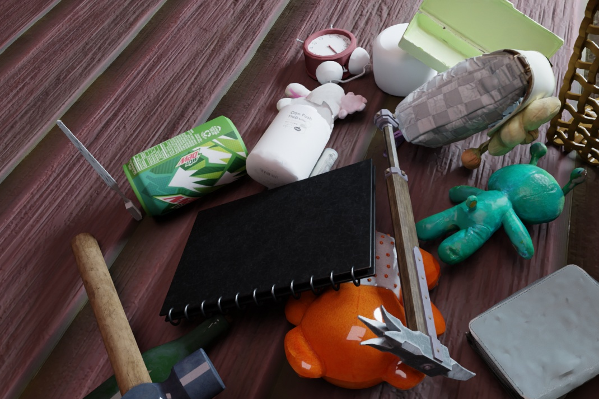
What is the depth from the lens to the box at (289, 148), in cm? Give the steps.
Edge pixels: (326, 105), (268, 188)
Actual span across the line of sight ≈ 13.0 cm
Span in pixels = √((326 - 268)² + (188 - 105)²) = 101 px
Focal length ≈ 510 px
Depth = focal length · actual span / span in pixels = 510 · 13.0 / 101 = 65.6 cm
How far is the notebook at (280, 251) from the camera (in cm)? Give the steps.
Edge pixels: (173, 275), (374, 223)
Actual span across the line of sight ≈ 22.1 cm
Span in pixels = √((374 - 173)² + (275 - 223)²) = 208 px
Depth = focal length · actual span / span in pixels = 510 · 22.1 / 208 = 54.2 cm
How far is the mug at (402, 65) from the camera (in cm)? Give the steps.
Edge pixels: (380, 32), (414, 90)
Actual span across the line of sight ≈ 9.6 cm
Span in pixels = √((414 - 380)² + (90 - 32)²) = 67 px
Depth = focal length · actual span / span in pixels = 510 · 9.6 / 67 = 73.1 cm
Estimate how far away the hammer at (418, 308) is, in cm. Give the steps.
Edge pixels: (378, 110), (462, 380)
Actual span across the line of sight ≈ 28.1 cm
Span in pixels = √((462 - 378)² + (380 - 110)²) = 283 px
Depth = focal length · actual span / span in pixels = 510 · 28.1 / 283 = 50.6 cm
